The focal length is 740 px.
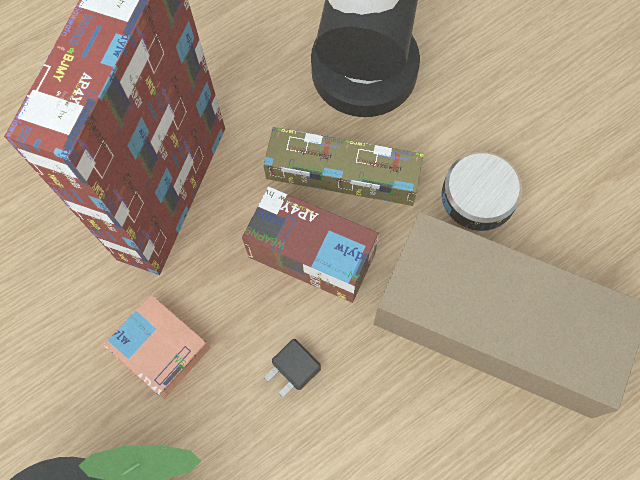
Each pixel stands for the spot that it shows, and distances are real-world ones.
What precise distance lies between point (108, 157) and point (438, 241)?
0.333m

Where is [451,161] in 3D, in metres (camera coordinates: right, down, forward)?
(0.153, -0.091, 0.864)

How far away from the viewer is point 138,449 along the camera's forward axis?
1.632ft

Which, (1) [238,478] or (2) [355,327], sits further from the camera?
(2) [355,327]

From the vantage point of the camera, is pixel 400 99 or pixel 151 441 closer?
pixel 151 441

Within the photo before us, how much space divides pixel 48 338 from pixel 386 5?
0.499 metres

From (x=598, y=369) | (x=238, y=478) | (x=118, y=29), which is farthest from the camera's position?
(x=238, y=478)

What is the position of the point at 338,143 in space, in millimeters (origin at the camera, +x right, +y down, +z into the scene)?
(21, -108, 829)

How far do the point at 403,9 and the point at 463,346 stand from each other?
34.5 centimetres

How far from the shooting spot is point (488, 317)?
722mm

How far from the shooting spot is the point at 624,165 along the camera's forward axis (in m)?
0.859

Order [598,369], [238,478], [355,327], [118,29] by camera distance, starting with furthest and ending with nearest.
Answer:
[355,327]
[238,478]
[598,369]
[118,29]

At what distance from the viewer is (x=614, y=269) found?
2.685 ft

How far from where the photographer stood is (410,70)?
0.864 m

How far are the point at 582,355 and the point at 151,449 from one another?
42.1cm

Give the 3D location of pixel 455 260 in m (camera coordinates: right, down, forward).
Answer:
(0.135, 0.020, 0.742)

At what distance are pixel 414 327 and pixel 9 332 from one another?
1.431 feet

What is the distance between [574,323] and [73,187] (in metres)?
0.478

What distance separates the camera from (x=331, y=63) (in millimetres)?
803

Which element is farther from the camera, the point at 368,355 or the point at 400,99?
the point at 400,99

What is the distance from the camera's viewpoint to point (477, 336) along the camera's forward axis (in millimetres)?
716

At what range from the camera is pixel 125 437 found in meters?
0.768

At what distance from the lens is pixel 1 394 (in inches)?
30.87
